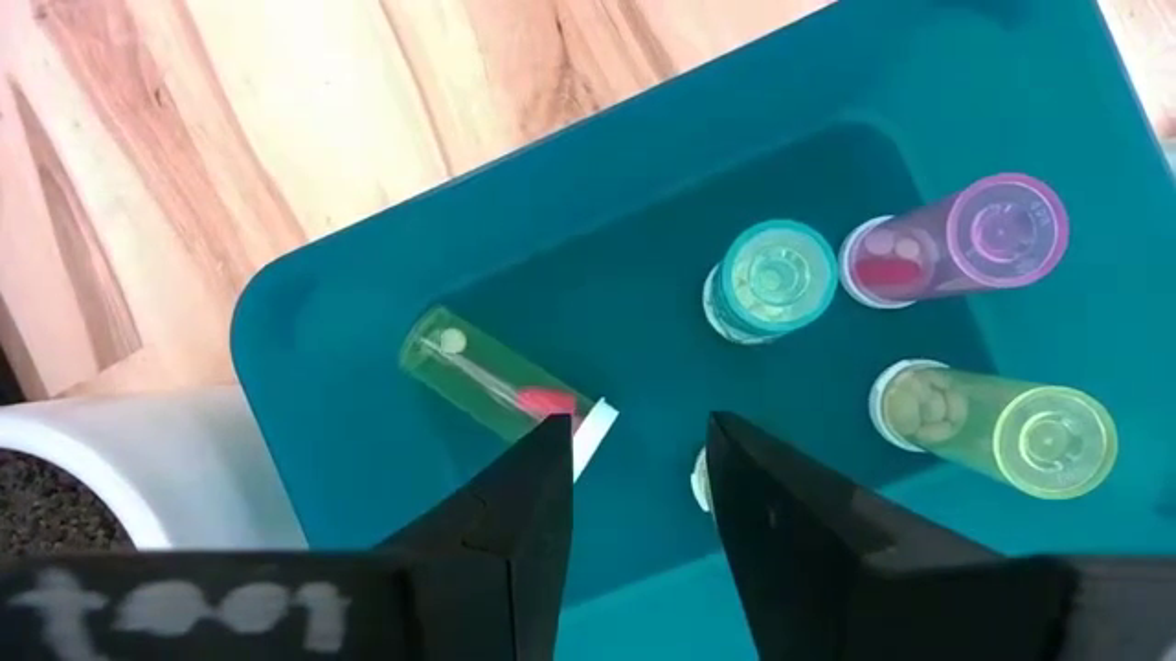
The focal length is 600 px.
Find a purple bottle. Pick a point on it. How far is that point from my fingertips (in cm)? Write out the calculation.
Where the fingertips would meet: at (648, 440), depth ≈ 11.0 cm
Purple bottle: at (982, 241), depth ≈ 11.3 cm
Forward = object depth - fingertip depth = 11.3 - 11.0 = 0.3 cm
Right of the fingertips ≈ 6.5 cm
Down from the fingertips ≈ -3.7 cm
Total distance = √(forward² + right² + down²) = √(0.3² + 6.5² + (-3.7)²) = 7.5 cm
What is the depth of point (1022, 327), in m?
0.158
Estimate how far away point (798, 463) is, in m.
0.083
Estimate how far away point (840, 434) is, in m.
0.175
